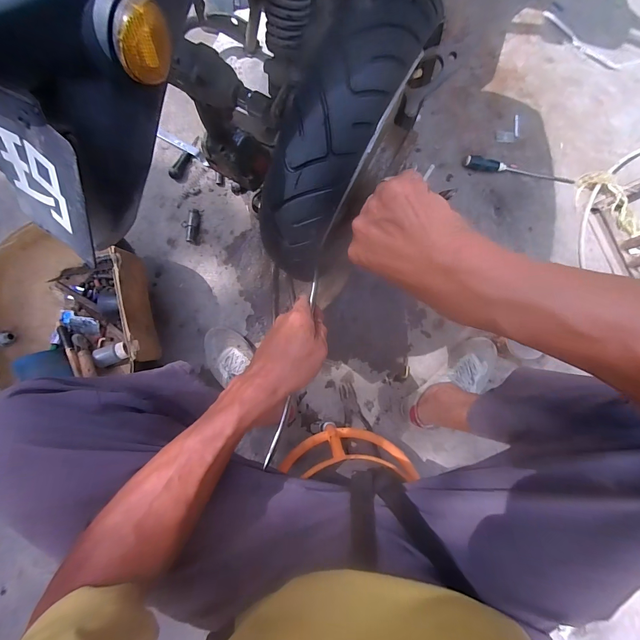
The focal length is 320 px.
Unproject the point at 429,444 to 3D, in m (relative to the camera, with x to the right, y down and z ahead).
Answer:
(0.256, 0.291, 0.759)

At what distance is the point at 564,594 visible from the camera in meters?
0.346

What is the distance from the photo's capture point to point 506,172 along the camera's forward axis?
0.802 meters

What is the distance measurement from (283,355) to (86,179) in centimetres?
24.0

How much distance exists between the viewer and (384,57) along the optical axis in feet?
0.878

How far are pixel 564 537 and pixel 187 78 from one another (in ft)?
2.324

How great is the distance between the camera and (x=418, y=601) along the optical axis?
30.5cm

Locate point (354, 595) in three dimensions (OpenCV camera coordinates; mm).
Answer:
(33, 264, 311)

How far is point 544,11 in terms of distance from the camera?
83.3 centimetres

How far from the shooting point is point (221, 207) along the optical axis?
2.542ft

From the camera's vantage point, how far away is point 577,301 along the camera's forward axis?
188 mm

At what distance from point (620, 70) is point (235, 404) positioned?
48.38 inches

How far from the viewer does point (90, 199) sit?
0.294 meters

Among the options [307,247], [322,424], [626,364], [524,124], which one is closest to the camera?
[626,364]

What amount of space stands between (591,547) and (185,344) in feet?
2.457

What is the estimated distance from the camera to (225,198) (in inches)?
30.64

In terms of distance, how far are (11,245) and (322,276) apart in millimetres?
620

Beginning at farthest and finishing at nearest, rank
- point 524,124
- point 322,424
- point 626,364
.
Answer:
point 524,124
point 322,424
point 626,364

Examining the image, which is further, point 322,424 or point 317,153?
point 322,424

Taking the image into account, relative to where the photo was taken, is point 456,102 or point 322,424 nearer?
point 322,424

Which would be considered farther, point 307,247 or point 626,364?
point 307,247

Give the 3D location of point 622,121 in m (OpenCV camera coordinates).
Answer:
(0.760, -0.498, 0.816)

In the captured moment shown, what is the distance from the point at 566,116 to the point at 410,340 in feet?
2.256
